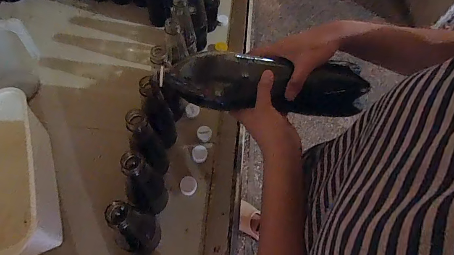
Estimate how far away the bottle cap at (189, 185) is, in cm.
54.1
